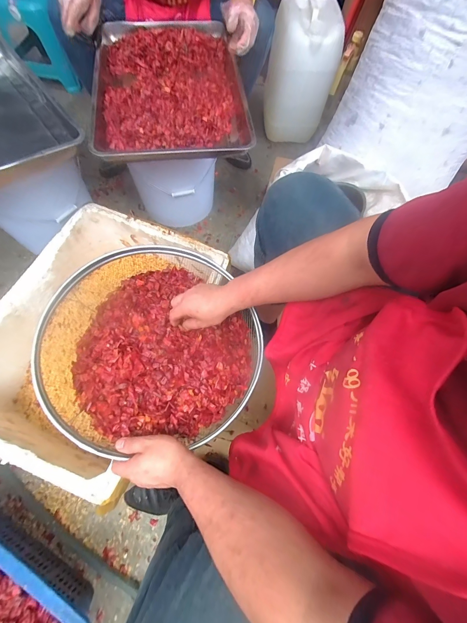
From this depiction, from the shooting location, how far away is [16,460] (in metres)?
0.49

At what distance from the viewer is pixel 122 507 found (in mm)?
700

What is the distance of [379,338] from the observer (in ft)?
1.01

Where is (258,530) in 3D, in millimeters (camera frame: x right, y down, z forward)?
(26, 232, 285)

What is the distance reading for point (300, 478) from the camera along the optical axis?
1.183 feet

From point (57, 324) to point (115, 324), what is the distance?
28.6cm

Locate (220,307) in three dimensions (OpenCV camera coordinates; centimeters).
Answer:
(-2.3, -0.7, 46.9)

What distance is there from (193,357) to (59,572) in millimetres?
573

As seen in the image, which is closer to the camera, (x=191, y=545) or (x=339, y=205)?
(x=191, y=545)

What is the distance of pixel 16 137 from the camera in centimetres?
67.0

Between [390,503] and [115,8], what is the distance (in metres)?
1.33

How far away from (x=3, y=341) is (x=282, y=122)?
4.428ft

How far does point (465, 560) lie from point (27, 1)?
6.173ft

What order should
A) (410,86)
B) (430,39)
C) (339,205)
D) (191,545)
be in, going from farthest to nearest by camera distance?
(410,86) > (430,39) > (339,205) > (191,545)

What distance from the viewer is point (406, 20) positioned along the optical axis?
0.74 m

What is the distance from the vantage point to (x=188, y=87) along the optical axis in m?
0.69

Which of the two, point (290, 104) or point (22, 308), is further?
point (290, 104)

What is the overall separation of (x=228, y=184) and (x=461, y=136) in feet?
2.72

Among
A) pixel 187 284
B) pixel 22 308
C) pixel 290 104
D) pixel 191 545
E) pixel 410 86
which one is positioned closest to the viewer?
pixel 191 545

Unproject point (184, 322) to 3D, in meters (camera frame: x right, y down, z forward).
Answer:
(-0.096, 0.021, 0.522)

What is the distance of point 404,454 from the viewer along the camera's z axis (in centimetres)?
22.5

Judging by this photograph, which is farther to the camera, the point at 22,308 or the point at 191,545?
the point at 22,308

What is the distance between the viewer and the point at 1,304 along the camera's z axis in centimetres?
62.1
